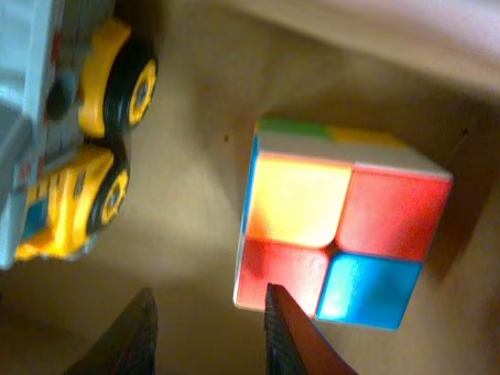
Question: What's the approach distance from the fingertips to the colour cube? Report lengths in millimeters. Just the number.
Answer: 14

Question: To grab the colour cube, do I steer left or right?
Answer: right

